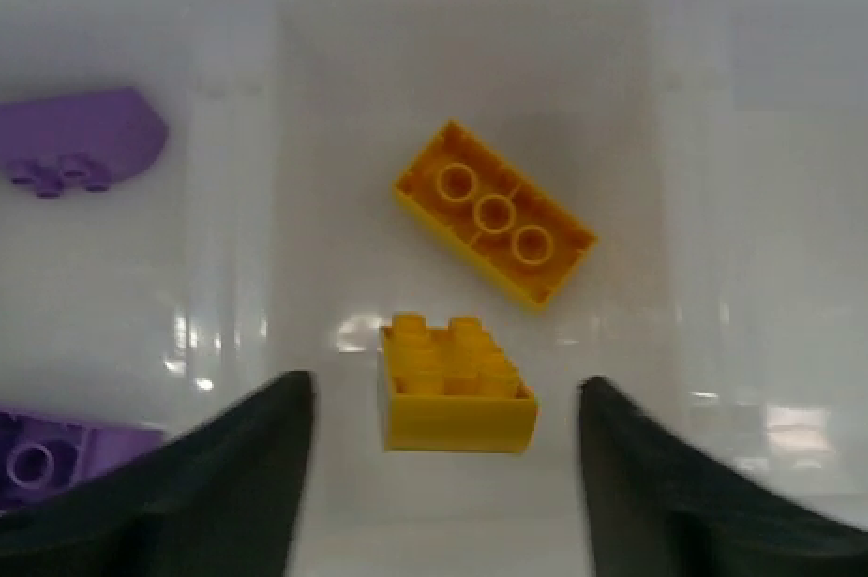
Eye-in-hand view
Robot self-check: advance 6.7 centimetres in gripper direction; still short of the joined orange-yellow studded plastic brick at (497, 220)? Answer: yep
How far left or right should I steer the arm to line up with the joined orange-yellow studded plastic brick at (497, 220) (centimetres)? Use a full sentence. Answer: The left/right gap between the gripper fingers and the joined orange-yellow studded plastic brick at (497, 220) measures 1.5 centimetres right.
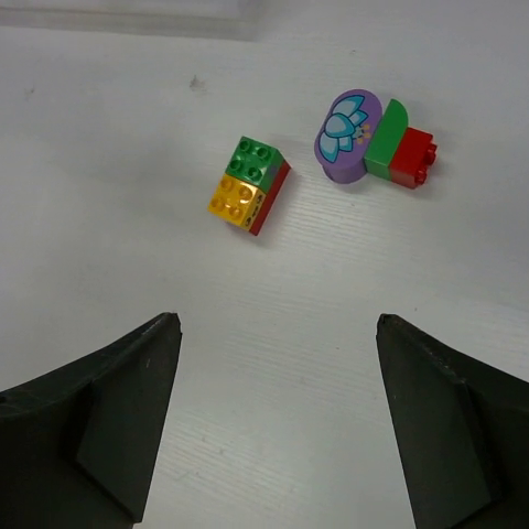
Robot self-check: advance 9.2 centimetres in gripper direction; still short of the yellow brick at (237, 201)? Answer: yep
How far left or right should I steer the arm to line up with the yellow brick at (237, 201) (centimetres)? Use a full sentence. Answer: The left/right gap between the gripper fingers and the yellow brick at (237, 201) measures 3.0 centimetres left.
